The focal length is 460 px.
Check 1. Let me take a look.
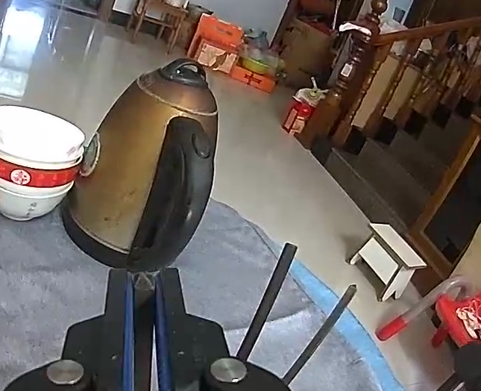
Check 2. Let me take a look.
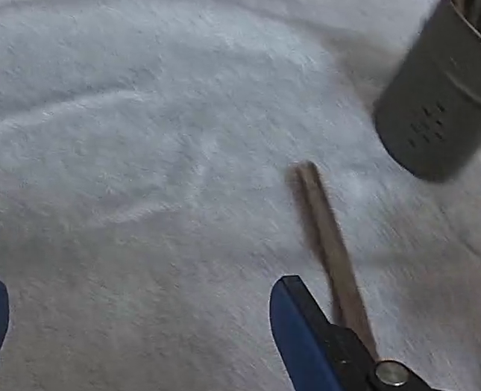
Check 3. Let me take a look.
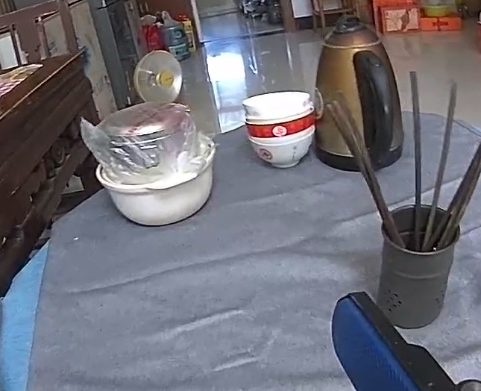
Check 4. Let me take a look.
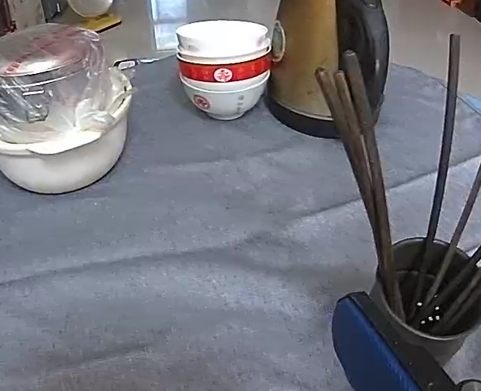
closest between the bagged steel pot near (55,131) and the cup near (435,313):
The cup.
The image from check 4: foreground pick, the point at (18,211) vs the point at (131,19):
The point at (18,211).
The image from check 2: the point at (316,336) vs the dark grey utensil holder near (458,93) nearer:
The point at (316,336).
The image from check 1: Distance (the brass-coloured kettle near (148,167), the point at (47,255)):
0.15 metres.
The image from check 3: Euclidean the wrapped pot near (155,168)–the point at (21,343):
0.29 metres.
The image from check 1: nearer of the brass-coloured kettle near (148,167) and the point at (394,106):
The brass-coloured kettle near (148,167).
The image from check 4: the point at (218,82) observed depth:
0.52 metres.
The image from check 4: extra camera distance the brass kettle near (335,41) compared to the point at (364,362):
0.38 metres.
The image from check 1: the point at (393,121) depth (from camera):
3.39 metres.
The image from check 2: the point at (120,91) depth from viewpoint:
0.24 metres.
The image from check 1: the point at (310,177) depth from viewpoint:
2.88 metres.
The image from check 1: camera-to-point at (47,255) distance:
0.46 metres.
